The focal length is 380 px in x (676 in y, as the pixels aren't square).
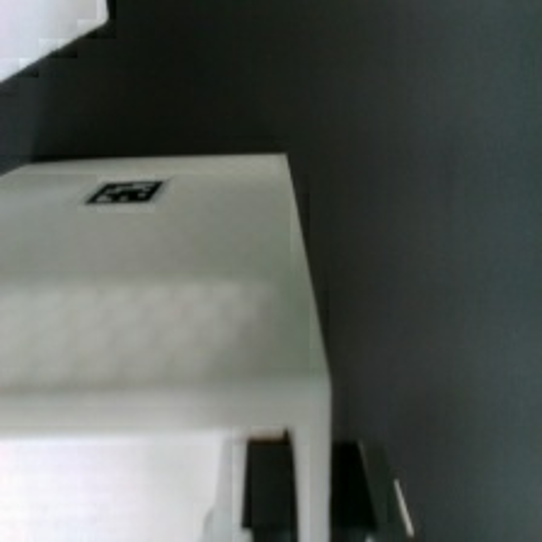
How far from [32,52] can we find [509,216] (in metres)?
0.218

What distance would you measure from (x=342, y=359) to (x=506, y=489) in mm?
100

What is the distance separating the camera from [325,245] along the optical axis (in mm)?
181

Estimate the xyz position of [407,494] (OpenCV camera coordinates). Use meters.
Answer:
(0.070, 0.068, 0.203)

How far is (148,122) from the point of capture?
6.69 inches

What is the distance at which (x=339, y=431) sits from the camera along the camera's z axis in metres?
0.196

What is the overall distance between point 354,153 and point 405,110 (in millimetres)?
25

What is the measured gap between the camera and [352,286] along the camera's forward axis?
18.4cm

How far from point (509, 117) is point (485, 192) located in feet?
0.069

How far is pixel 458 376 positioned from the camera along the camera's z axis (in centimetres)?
19.3

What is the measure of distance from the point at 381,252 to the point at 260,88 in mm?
71

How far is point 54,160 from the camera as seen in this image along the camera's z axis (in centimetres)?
17.2

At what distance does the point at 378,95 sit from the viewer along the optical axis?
0.560ft

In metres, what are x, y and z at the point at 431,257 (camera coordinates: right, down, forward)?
(0.075, -0.002, 0.183)

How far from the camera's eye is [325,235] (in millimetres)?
180

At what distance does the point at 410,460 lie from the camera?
0.655 ft

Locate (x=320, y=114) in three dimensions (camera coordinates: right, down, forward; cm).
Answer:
(2.1, -3.8, 17.1)

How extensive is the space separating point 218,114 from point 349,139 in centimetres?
5.9
